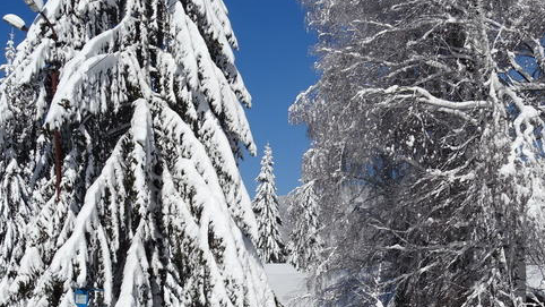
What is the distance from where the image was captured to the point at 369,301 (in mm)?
14382

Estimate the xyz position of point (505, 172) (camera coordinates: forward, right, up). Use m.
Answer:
(10.47, 3.87, -0.32)

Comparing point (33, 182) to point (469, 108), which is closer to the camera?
point (469, 108)

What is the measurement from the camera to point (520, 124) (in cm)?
1134

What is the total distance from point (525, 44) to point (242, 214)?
22.8 feet

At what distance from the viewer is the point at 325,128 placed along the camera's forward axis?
1556cm

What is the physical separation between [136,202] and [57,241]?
167 cm

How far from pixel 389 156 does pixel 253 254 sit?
4496 millimetres

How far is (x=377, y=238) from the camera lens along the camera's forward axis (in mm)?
15798

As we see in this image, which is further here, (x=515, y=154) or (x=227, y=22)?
(x=227, y=22)

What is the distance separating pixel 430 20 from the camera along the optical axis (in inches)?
522

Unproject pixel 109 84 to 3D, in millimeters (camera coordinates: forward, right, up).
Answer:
(12646, -3150, 1319)

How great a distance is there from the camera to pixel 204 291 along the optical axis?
11868 millimetres

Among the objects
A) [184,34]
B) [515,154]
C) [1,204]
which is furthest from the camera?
[1,204]

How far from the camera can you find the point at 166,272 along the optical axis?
13406 millimetres

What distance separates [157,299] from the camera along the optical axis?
43.6 ft

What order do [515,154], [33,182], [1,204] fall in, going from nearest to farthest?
[515,154] → [33,182] → [1,204]

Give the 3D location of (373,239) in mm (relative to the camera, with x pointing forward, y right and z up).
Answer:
(15954, 2548, -2166)

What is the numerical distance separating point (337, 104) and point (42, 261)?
7.21 meters

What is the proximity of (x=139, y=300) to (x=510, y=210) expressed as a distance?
705cm

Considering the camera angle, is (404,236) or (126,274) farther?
(404,236)

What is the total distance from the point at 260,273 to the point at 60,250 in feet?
12.3

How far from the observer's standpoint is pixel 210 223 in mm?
11917
